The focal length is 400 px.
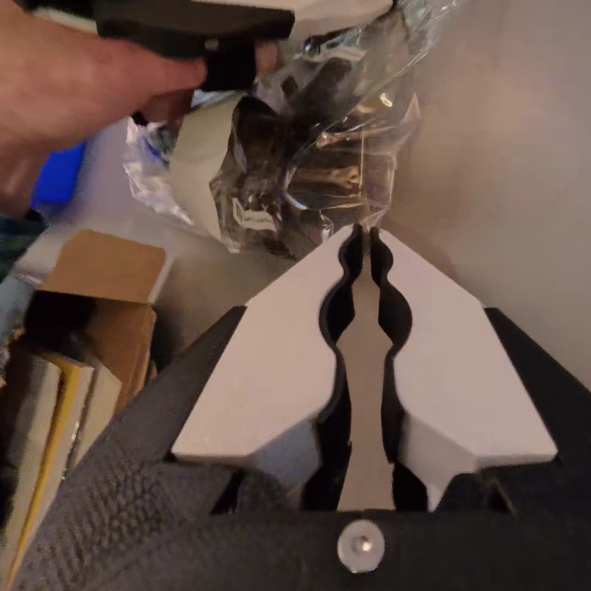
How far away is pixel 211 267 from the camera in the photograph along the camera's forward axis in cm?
27.5

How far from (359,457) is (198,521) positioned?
127 millimetres

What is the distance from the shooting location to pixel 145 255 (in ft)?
0.985

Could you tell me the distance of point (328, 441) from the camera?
7.6cm

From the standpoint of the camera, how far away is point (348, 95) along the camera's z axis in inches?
7.47

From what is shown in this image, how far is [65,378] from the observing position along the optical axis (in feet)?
1.136

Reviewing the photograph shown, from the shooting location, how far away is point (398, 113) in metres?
0.178

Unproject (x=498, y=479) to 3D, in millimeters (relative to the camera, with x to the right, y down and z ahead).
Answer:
(31, 28, 58)

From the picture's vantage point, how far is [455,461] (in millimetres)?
64

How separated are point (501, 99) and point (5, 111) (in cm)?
20.3

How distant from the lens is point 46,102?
182mm

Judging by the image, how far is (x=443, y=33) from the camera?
16.8 cm

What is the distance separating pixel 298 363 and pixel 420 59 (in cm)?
16.8

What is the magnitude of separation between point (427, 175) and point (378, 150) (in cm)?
2.9

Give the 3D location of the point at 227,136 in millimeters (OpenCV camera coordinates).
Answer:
(-30, -78, 197)

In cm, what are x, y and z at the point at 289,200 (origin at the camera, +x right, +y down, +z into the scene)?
(0.0, -4.7, 19.3)
